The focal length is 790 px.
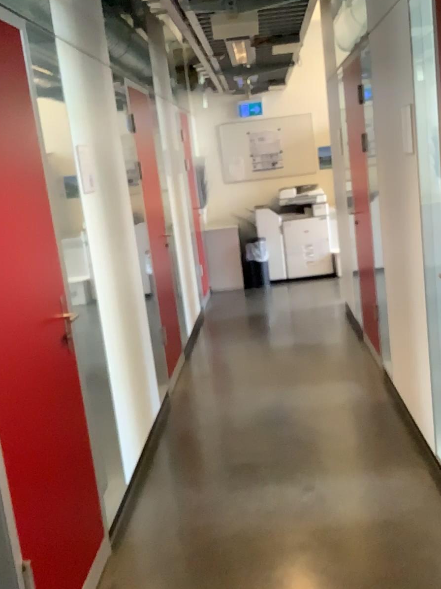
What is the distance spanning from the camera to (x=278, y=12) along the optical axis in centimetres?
430

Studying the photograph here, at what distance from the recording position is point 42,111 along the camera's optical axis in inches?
126

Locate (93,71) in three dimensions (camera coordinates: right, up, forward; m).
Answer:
(-0.64, 1.12, 4.07)

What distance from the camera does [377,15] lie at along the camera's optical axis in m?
4.07

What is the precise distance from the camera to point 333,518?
11.1 ft

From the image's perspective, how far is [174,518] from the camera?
142 inches

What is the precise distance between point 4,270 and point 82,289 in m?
1.12

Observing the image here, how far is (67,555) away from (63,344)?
2.55 ft

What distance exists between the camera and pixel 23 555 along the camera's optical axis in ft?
7.56

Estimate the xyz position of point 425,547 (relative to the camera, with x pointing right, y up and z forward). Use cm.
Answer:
(80, -99, 303)

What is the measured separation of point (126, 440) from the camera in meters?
4.09

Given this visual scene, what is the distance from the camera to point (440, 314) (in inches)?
132

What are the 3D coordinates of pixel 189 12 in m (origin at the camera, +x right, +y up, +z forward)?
(-0.15, 1.35, 3.88)

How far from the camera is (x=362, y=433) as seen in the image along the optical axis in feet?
14.3

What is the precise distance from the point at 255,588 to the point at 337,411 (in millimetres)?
2010
